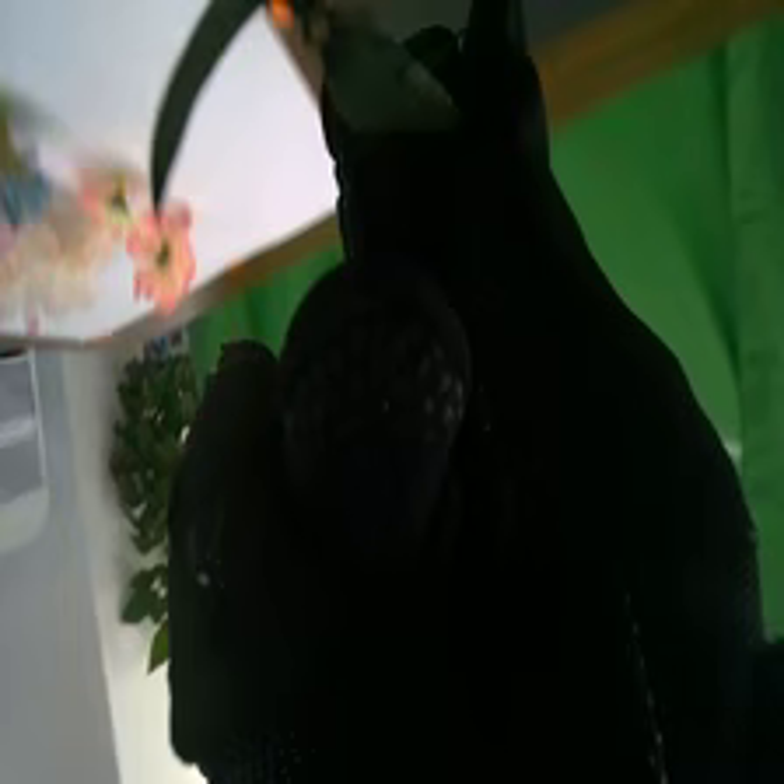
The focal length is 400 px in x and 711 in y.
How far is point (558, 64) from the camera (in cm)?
30.2
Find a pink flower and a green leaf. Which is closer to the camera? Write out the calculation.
Pink flower: pixel (159, 243), depth ≈ 27.3 cm
Green leaf: pixel (159, 652), depth ≈ 277.5 cm
Depths: 27.3 < 277.5
Closer to the camera: pink flower
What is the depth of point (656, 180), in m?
0.97
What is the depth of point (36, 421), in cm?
234.2
